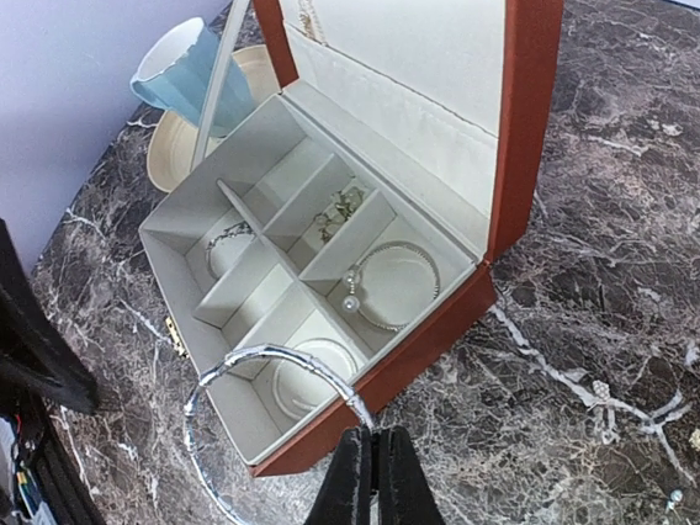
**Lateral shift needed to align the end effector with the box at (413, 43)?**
1.7 cm to the right

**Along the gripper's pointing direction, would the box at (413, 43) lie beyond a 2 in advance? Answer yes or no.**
yes

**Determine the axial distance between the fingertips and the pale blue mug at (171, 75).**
roughly 28.6 cm

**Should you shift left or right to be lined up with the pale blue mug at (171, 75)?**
left

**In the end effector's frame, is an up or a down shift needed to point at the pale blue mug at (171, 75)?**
up

